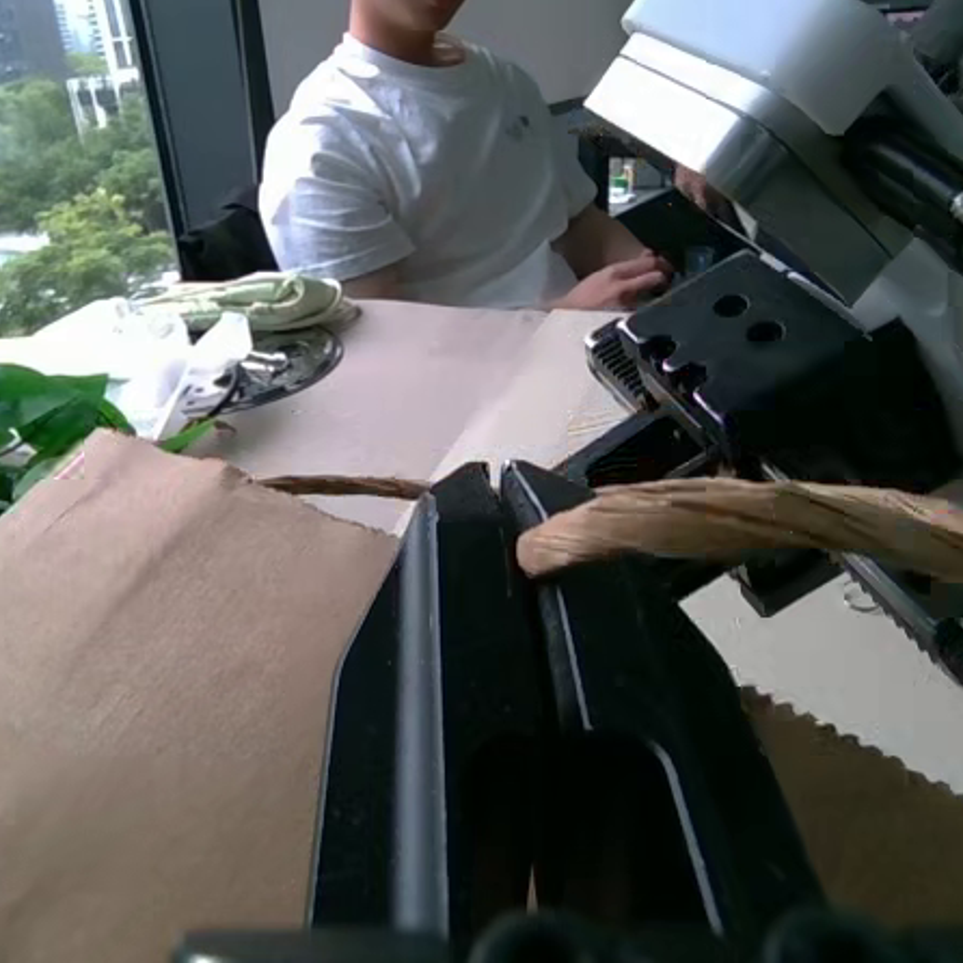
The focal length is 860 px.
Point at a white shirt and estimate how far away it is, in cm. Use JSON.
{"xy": [432, 169], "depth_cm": 92.0}
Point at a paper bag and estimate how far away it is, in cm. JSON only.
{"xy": [63, 767], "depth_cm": 12.3}
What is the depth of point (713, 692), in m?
0.063
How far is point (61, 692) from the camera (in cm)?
13.0
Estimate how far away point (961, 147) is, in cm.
10.4
